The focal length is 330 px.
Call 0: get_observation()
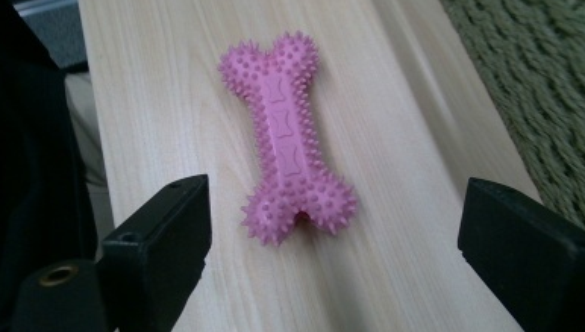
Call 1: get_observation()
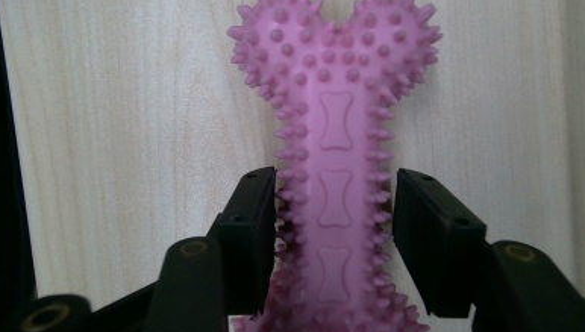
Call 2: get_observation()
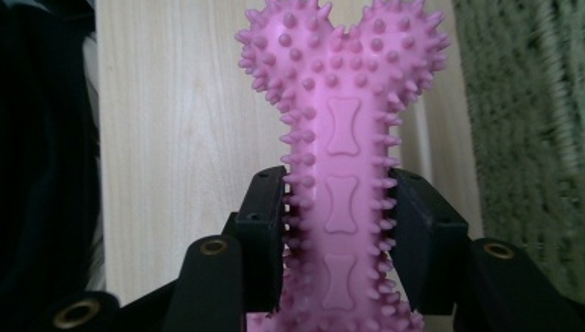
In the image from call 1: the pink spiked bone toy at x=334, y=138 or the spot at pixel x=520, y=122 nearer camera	pink spiked bone toy at x=334, y=138
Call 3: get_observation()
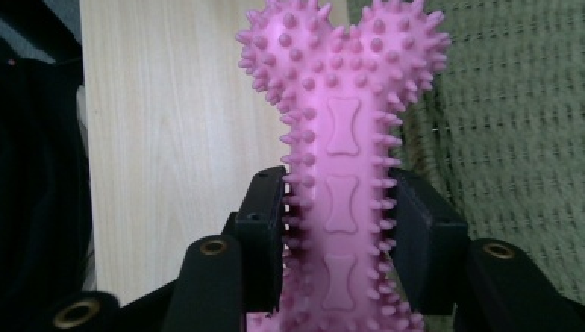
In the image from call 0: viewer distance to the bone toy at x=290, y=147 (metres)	0.17
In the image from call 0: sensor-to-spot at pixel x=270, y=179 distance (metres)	0.17
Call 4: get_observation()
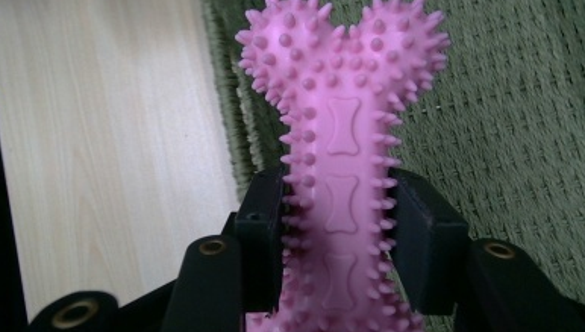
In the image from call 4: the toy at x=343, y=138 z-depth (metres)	0.08
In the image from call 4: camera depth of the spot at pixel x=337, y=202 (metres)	0.08
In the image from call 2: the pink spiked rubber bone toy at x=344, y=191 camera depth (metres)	0.08
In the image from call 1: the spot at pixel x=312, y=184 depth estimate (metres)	0.08
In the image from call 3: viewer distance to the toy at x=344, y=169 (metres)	0.08
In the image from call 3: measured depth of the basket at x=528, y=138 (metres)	0.25
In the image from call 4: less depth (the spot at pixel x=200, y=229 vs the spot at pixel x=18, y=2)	spot at pixel x=200, y=229
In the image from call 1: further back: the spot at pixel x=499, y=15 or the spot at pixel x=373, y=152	spot at pixel x=499, y=15
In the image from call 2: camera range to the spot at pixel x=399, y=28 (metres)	0.08
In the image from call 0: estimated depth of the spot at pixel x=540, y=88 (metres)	0.16
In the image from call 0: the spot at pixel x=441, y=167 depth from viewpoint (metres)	0.19
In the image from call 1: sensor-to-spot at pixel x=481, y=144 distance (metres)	0.11
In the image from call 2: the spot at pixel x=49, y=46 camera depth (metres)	0.32
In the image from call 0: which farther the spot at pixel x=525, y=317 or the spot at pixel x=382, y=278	spot at pixel x=382, y=278
